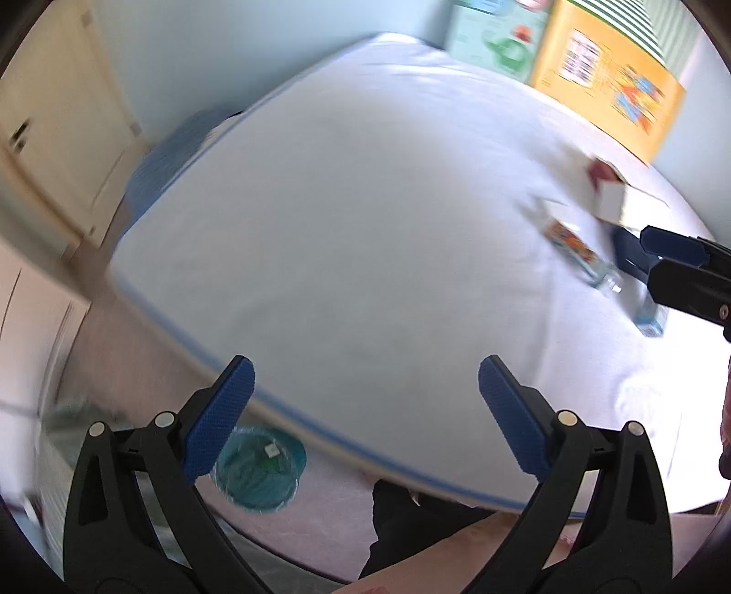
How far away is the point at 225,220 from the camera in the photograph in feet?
0.691

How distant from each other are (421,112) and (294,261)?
243mm

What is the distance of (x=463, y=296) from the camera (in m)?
0.191

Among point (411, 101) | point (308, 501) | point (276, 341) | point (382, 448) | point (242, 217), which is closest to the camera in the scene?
point (382, 448)

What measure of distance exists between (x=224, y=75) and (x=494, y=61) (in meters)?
0.861

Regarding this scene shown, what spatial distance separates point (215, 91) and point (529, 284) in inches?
45.81

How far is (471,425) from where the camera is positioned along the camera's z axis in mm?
153

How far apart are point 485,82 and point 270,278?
0.459m

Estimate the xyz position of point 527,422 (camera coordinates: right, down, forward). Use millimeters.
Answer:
(48, 41, 67)

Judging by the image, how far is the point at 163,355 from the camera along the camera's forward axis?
33.25 inches

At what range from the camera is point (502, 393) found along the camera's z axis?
85 millimetres

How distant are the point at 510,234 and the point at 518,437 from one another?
188 mm

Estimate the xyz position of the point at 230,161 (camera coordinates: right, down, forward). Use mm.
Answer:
(-141, -128, 244)

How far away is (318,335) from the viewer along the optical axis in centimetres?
17.5

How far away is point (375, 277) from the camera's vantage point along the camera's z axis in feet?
0.636

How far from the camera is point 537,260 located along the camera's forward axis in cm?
20.6

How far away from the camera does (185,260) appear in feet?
0.634

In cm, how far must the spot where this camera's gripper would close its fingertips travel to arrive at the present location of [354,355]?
4.1

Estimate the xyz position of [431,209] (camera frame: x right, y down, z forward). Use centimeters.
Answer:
(5.3, -6.4, 22.3)

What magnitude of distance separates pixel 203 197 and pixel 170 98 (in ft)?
4.216

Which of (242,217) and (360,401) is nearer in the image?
(360,401)

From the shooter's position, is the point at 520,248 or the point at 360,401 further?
the point at 520,248

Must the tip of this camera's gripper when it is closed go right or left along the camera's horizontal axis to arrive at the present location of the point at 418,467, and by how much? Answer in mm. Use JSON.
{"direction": "right", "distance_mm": 31}

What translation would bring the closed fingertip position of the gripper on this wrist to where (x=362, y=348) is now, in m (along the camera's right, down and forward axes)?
(-0.003, 0.004, 0.042)

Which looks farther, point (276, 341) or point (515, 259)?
point (515, 259)

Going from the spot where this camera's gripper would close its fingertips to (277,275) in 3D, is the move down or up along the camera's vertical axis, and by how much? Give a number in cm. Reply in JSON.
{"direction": "up", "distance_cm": 4.2}

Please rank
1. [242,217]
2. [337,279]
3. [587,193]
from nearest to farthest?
1. [337,279]
2. [242,217]
3. [587,193]
